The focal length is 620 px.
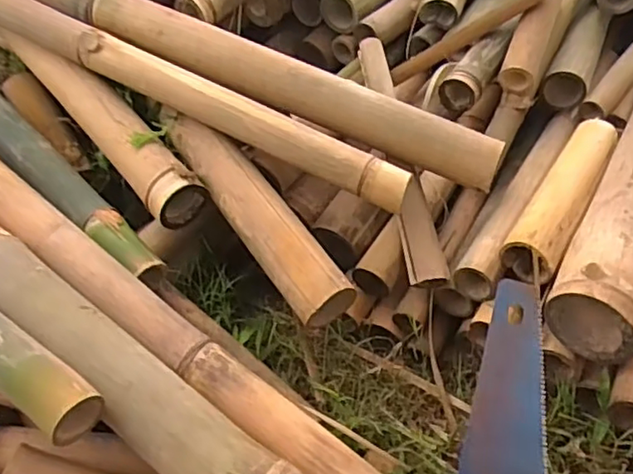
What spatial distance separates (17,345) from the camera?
1.793 ft

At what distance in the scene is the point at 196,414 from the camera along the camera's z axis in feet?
1.73

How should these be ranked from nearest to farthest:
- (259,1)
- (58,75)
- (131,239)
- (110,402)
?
(110,402) → (131,239) → (58,75) → (259,1)

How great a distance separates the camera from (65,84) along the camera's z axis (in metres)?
0.80

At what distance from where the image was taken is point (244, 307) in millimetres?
814

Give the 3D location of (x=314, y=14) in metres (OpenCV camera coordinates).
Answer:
(-0.004, -0.369, 1.011)

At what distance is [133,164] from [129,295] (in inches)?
6.93

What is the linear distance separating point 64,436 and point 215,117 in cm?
38.7

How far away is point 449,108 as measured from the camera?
0.83 m

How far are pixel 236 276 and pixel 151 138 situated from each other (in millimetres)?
206

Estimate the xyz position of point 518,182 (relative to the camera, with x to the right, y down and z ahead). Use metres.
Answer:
(0.252, -0.068, 0.754)

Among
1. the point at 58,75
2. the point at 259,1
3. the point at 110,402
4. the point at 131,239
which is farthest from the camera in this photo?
the point at 259,1

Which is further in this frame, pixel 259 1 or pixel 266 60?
pixel 259 1

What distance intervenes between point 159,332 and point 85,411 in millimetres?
112

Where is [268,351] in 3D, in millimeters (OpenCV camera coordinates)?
(-59, 143, 783)

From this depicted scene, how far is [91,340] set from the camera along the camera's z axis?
582 millimetres

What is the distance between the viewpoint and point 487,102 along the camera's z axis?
0.86m

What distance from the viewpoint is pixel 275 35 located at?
1.04 metres

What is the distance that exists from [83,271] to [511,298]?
0.42 meters

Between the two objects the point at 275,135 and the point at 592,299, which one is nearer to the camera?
the point at 592,299

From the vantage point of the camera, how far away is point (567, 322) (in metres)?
0.61

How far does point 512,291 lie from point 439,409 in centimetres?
23.4

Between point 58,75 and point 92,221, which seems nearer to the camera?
point 92,221
